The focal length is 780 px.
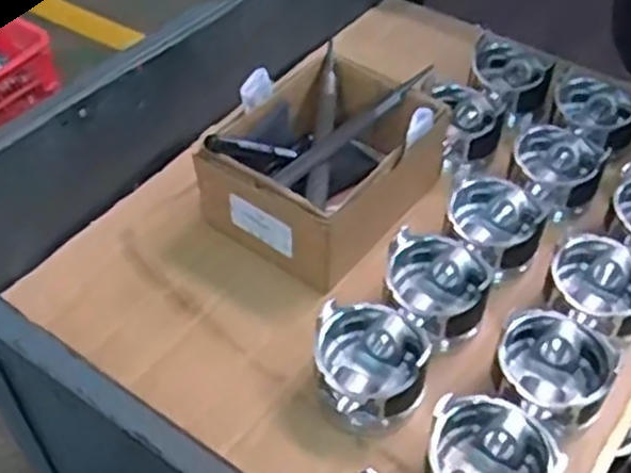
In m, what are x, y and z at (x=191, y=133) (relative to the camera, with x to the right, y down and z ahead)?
(-0.132, -0.109, 0.835)

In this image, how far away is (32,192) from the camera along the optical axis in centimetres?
68.8

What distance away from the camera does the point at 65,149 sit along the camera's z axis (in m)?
0.693

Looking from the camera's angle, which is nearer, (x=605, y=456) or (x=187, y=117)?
(x=605, y=456)

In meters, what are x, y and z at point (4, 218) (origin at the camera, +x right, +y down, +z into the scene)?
(-0.269, -0.015, 0.682)

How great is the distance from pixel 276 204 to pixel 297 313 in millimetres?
98

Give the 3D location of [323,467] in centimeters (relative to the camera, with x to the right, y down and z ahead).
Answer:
(0.6, 17.3, 58.6)

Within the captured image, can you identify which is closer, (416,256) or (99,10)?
(416,256)

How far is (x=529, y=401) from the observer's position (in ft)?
1.870

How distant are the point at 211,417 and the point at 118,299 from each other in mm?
153

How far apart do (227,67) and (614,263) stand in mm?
442

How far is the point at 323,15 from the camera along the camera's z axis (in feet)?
3.096

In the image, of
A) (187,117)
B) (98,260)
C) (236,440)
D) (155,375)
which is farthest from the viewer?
(187,117)

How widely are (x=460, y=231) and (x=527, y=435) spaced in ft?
0.640

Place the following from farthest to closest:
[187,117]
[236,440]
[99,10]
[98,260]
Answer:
[99,10]
[187,117]
[98,260]
[236,440]

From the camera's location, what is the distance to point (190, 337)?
67.3 cm

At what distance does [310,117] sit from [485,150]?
6.97 inches

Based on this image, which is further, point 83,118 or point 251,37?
point 251,37

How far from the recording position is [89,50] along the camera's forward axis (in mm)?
1891

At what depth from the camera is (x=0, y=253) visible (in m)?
0.694

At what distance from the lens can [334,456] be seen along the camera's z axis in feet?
1.963

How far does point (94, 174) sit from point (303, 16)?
1.027 feet

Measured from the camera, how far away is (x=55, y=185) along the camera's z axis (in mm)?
706
